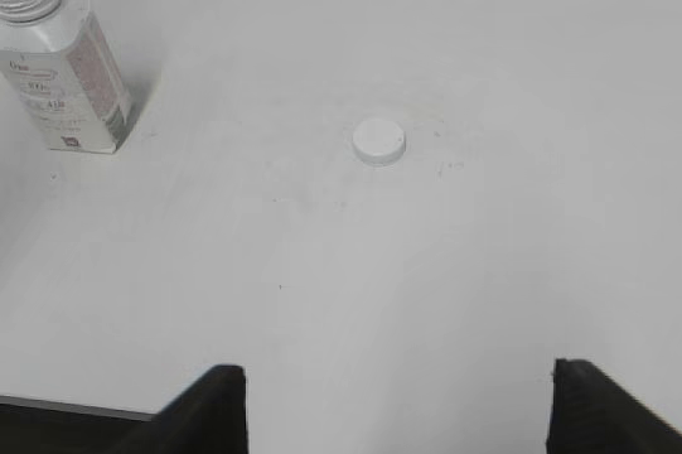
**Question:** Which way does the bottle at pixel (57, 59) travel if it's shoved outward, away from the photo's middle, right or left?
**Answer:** Left.

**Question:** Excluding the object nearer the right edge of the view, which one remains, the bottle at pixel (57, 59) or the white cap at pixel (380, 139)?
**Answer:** The bottle.

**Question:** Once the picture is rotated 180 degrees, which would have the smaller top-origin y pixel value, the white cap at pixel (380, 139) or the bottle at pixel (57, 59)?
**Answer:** The white cap.

